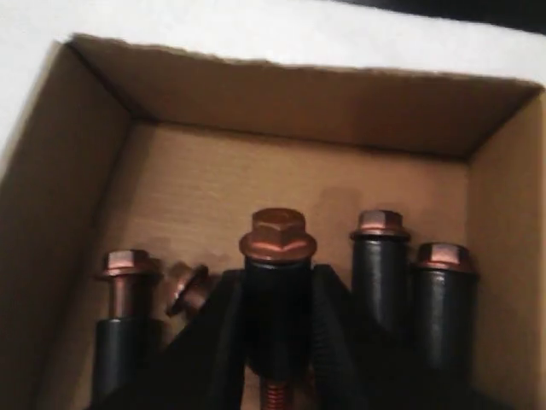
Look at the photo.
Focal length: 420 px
Prompt: Before I do anything, I need to know how wide the copper bolt located at (x=278, y=235) is. (Unit: meters)
Response: 0.017 m

Prompt: Quick one: depth of the copper bolt located at (x=278, y=235) in meters?
Response: 0.096 m

Prompt: Could you estimate how far the black sleeve located at (x=278, y=315) is from the camera in meters?
Response: 0.100 m

